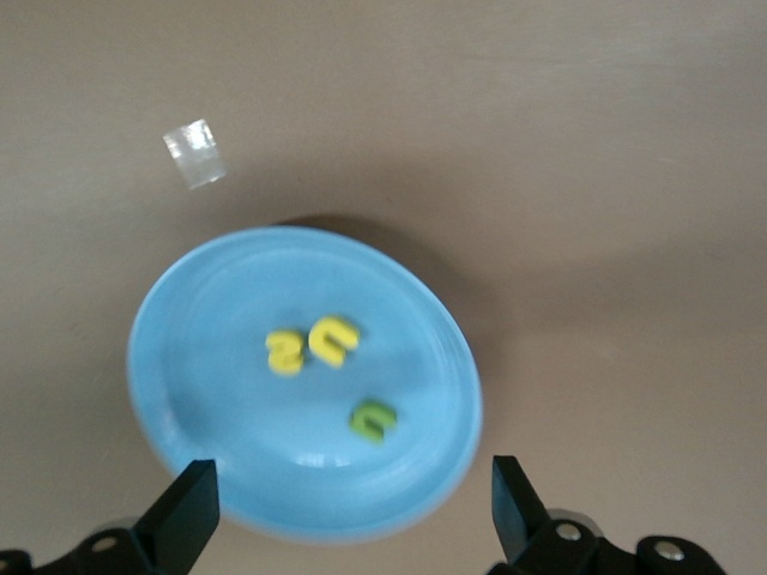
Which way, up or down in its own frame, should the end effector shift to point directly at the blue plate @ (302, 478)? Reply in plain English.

In the gripper frame, the vertical direction toward the blue plate @ (302, 478) is down.

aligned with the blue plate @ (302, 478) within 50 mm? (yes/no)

no

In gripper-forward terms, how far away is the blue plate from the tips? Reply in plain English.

In the gripper's forward direction, the gap from the tips to the blue plate measures 123 mm.

